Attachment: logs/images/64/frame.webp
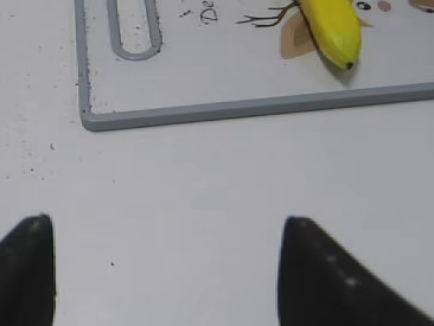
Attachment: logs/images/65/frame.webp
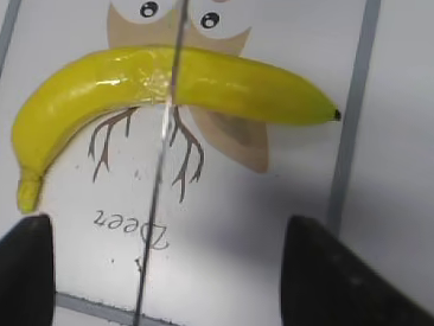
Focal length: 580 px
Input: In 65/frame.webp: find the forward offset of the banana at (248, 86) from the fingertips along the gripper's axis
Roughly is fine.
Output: About 183 millimetres, forward only.
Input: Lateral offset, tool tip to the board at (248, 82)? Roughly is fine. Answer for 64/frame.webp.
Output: That's 65 millimetres to the right.
